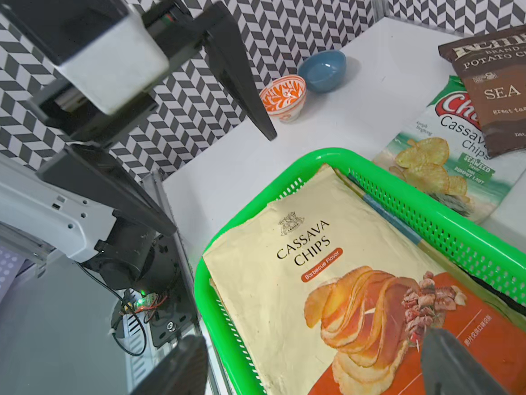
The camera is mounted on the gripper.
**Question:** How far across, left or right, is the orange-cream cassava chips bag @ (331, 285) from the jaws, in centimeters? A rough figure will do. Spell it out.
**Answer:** Four centimetres right

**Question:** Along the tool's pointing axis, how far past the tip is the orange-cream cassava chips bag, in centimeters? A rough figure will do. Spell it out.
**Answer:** Sixteen centimetres

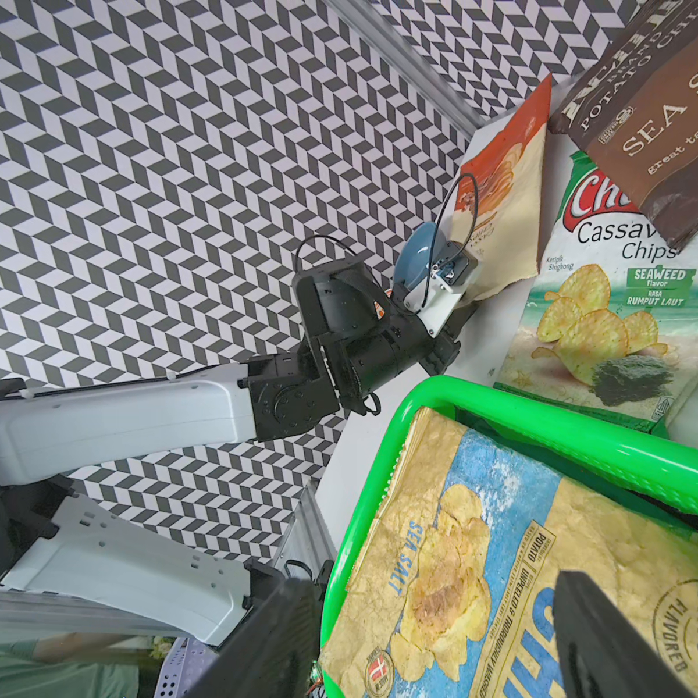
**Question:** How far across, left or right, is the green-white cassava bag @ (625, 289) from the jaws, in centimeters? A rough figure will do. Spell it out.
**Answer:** Eighteen centimetres right

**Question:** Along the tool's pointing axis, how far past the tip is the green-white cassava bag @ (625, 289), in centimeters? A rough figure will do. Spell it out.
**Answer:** Twenty-five centimetres

